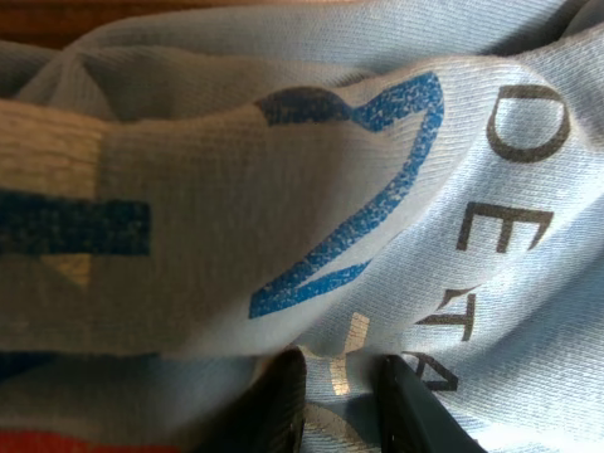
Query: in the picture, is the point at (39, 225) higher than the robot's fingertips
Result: yes
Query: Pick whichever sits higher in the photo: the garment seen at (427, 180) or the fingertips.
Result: the garment seen at (427, 180)
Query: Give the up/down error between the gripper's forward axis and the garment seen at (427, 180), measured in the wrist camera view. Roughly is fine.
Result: up 4 centimetres
